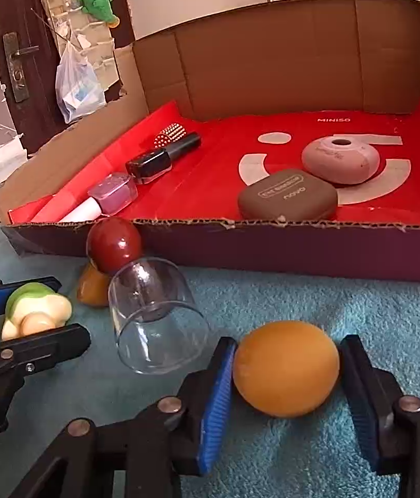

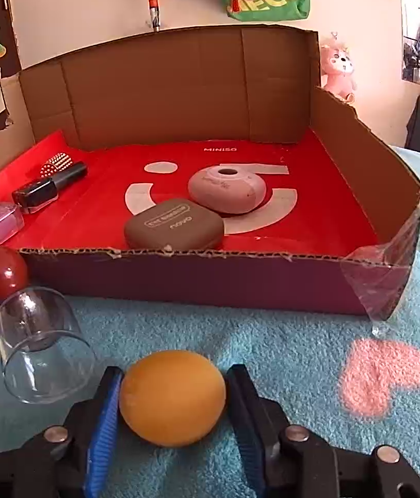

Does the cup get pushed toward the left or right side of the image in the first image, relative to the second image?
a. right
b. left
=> a
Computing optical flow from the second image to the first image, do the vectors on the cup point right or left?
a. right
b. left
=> a
